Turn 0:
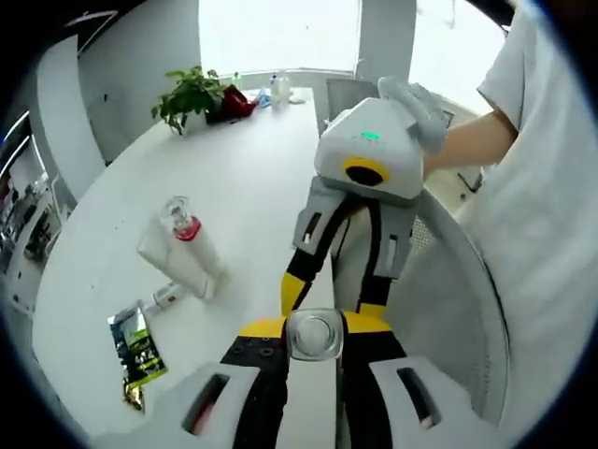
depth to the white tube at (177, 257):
21.7cm
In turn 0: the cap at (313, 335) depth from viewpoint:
8.7cm
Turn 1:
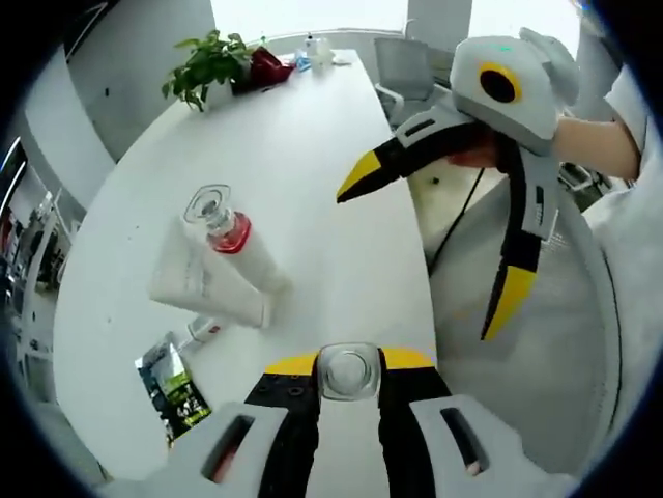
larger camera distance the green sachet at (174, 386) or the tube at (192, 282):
the green sachet
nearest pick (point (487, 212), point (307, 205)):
point (487, 212)
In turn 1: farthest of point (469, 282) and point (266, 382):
point (469, 282)
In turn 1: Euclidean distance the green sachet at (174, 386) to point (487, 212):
48.3cm
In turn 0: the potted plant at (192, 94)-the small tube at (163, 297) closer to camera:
the small tube
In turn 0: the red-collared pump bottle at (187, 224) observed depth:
23.5cm
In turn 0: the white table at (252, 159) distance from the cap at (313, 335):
59.4cm
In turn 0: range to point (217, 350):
24.5cm
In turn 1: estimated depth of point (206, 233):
15.1cm
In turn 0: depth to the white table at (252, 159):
59.5cm
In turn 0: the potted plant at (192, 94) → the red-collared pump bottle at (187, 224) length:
76.7cm
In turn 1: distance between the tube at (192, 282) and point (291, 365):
9.4cm
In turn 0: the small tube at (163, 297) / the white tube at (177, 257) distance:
13.1cm
